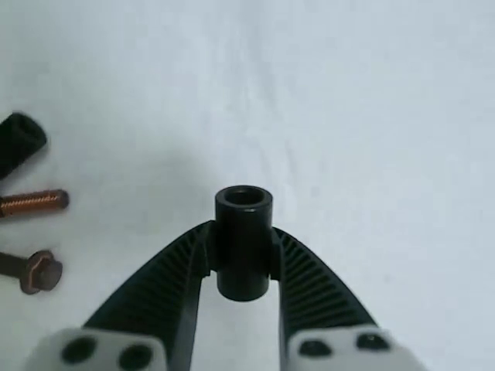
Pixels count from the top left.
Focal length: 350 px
Whats the length of the upright black sleeve
A: 1.2 inches
B: 1.7 inches
C: 3.7 inches
D: 2.5 inches
Answer: B
Confirm or deny: the upright black sleeve is wider than 2 inches.
A: No
B: Yes
Answer: A
